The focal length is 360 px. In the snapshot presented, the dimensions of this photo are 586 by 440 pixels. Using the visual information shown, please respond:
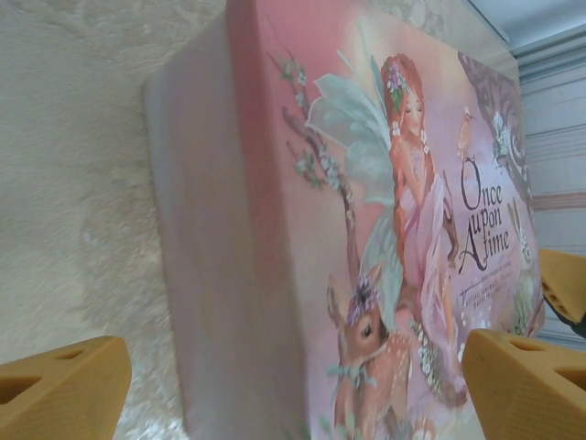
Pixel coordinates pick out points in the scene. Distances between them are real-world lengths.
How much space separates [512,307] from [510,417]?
162mm

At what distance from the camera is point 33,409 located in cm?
6.1

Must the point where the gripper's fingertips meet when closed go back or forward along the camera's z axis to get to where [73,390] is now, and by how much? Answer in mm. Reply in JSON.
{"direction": "back", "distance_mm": 22}

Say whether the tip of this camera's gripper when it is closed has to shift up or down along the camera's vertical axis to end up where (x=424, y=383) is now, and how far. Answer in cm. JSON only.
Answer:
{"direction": "down", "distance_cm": 3.1}

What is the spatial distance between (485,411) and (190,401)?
0.384ft

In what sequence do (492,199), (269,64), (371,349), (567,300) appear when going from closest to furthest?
(269,64)
(371,349)
(492,199)
(567,300)

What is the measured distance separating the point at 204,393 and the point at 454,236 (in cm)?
12.9

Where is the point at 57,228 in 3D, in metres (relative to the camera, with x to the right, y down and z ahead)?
(-0.087, 0.004, 0.132)

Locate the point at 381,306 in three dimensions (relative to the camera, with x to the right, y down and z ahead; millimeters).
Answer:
(31, 30, 122)

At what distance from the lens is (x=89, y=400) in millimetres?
77

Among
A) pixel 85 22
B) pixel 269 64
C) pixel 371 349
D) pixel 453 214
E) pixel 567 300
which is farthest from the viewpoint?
pixel 567 300

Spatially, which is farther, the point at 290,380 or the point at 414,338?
the point at 414,338

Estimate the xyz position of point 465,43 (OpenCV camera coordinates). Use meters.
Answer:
(0.209, -0.207, 0.419)

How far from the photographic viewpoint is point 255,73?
9.7cm

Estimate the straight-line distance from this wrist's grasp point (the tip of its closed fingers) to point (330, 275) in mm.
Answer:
23

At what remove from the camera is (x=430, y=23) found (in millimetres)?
358

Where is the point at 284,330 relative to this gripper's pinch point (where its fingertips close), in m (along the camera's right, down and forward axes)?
(-0.002, -0.003, 0.004)

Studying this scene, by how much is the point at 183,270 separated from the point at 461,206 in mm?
133

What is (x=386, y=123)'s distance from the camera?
129mm

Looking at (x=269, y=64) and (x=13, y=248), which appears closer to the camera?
(x=269, y=64)

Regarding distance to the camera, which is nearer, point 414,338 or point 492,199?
point 414,338

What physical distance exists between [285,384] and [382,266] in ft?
0.165

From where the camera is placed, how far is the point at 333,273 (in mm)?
105

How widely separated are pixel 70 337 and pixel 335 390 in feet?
0.328

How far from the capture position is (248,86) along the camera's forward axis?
0.100 m

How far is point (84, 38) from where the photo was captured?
14.1cm

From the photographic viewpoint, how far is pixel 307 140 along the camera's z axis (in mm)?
100
